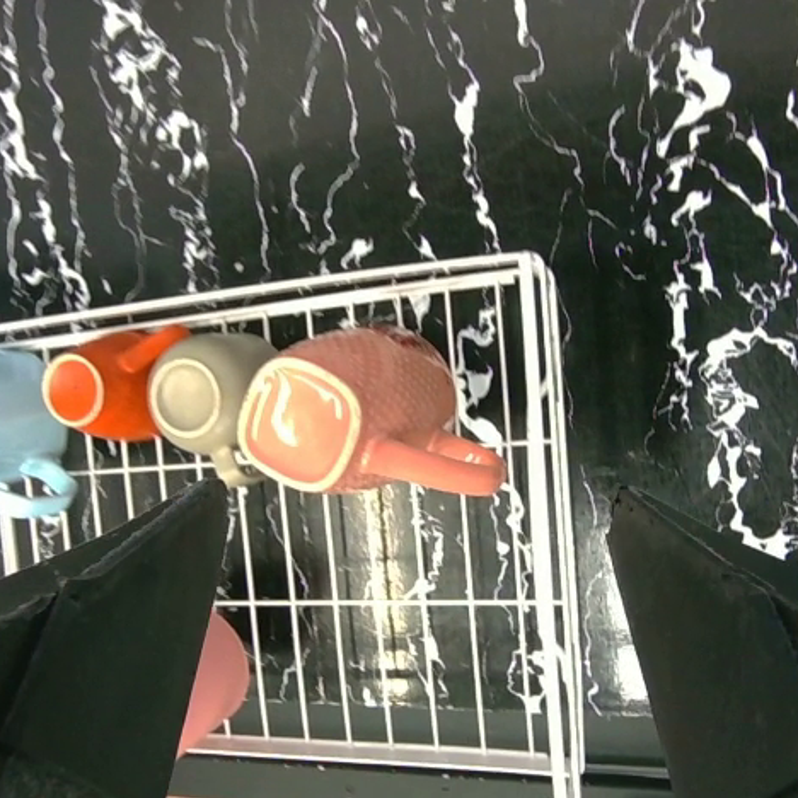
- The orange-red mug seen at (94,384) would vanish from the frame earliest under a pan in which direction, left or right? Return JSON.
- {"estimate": "right"}
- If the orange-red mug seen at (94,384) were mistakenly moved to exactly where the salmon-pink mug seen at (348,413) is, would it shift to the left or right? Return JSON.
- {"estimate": "right"}
